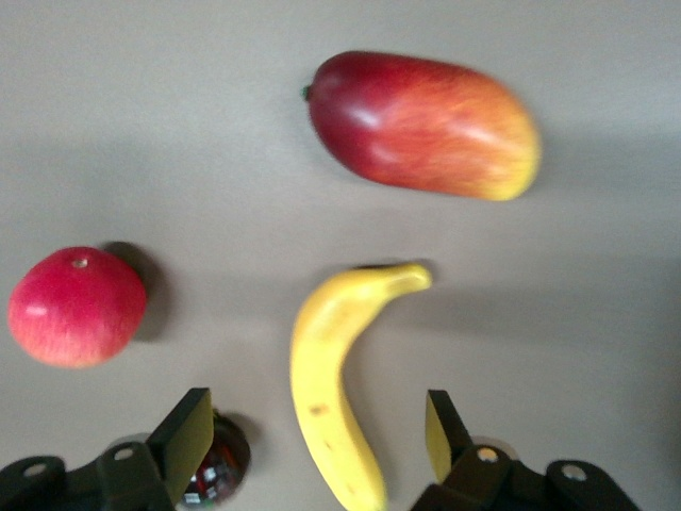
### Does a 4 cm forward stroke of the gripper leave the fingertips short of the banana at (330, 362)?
yes

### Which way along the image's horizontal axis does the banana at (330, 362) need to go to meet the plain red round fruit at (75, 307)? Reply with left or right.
left

